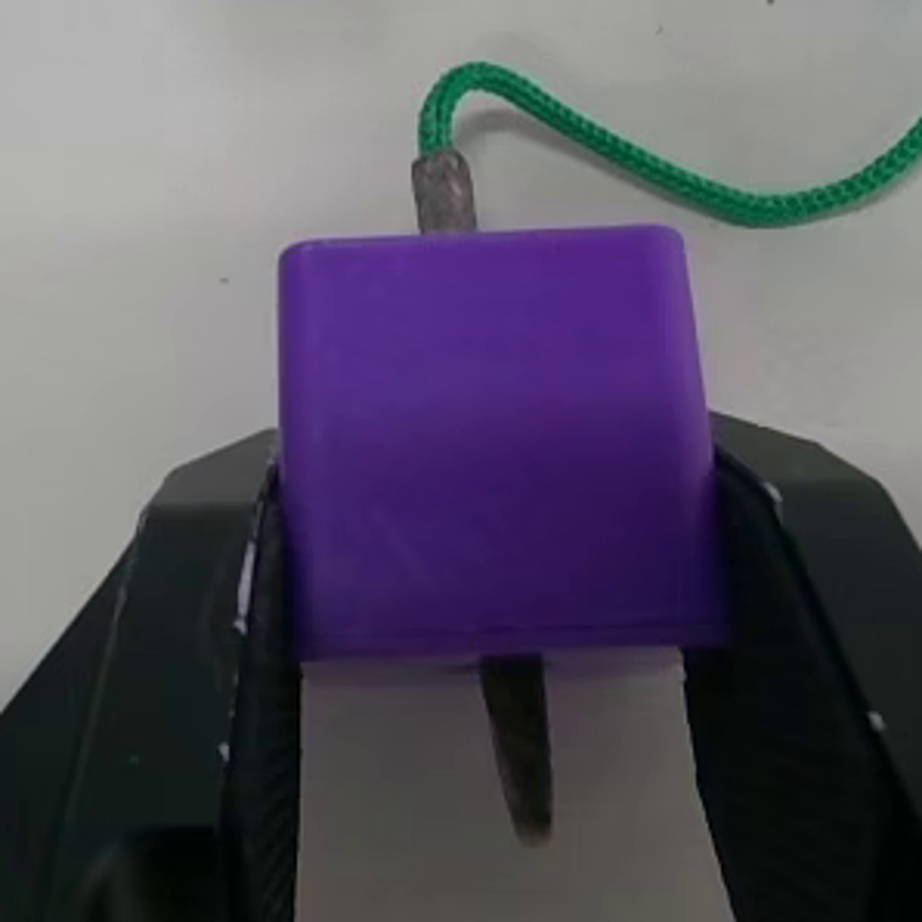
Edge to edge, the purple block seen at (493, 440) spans 0.029 m.
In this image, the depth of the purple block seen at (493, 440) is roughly 0.081 m.
